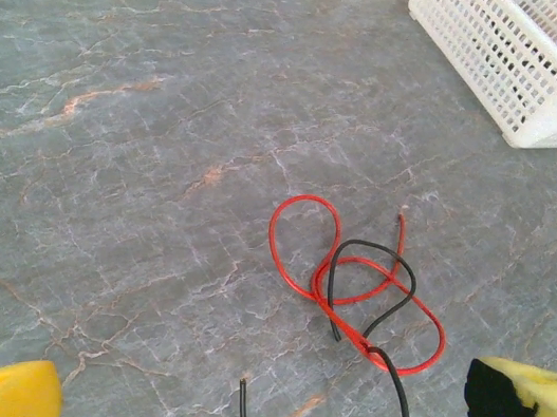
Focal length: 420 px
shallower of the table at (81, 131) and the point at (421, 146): The table at (81, 131).
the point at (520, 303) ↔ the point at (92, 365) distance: 0.333 m.
